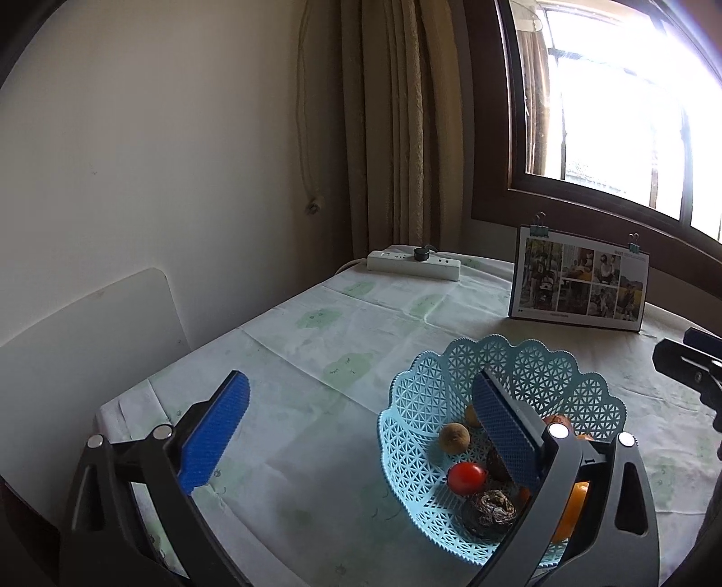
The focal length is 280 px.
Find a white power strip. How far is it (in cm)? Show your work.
Location: (437, 267)
Endpoints: (367, 258), (459, 269)
Span in pixels = sqrt((459 - 367)^2 + (269 - 258)^2) = 93 px
Physical span ≈ 18.4 cm
Distance from the camera = focal length * physical span / span in pixels = 280 * 18.4 / 93 = 55.4 cm
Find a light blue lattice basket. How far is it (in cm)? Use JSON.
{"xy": [432, 394], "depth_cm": 22.9}
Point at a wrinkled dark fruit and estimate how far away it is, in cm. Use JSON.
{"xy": [487, 512], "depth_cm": 11.9}
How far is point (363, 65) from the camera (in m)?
0.646
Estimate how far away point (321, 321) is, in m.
0.392
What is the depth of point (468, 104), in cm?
67.3
